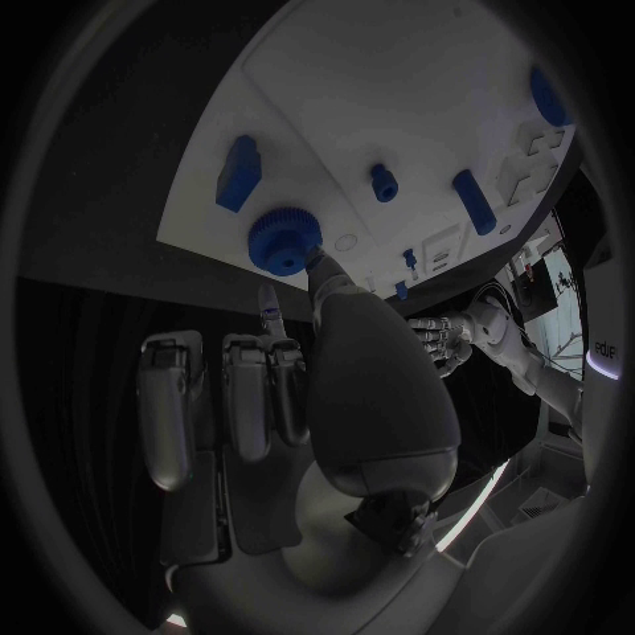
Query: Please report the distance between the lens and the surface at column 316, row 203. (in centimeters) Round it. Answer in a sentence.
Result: The surface at column 316, row 203 lies at roughly 12 centimeters from the camera.
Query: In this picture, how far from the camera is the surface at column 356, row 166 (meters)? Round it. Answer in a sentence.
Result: The range from the camera to the surface at column 356, row 166 is 0.08 meters.
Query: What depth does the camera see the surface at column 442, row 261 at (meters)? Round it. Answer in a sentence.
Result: Along the camera's viewing axis, the surface at column 442, row 261 is 0.23 meters out.
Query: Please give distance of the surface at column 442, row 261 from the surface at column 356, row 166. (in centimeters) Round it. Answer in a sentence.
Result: distance from the surface at column 442, row 261 to the surface at column 356, row 166 is roughly 24 centimeters
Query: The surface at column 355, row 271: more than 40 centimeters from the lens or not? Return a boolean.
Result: false
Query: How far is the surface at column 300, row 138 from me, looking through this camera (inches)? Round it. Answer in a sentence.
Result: The distance from the camera to the surface at column 300, row 138 is 3 inches.
